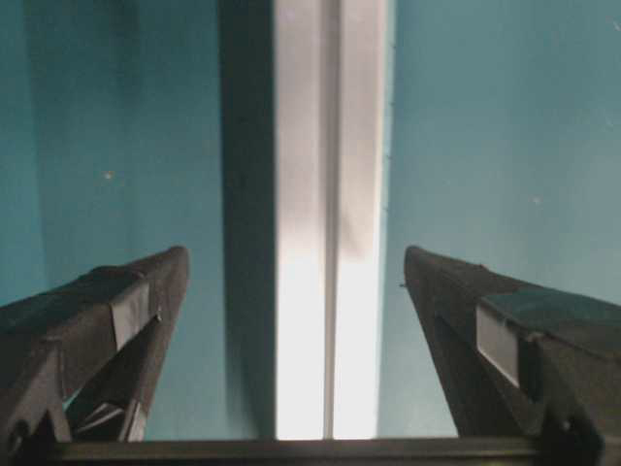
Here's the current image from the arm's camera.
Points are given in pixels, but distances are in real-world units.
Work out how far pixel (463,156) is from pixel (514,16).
I'd say 4.9 cm.
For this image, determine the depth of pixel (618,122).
About 21.0 cm.
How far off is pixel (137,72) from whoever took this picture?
Roughly 21.3 cm from the viewpoint.
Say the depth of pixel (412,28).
The camera is 20.8 cm from pixel (412,28).
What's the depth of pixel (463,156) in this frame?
Maybe 21.8 cm.
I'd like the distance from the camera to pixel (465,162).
Approximately 21.9 cm.
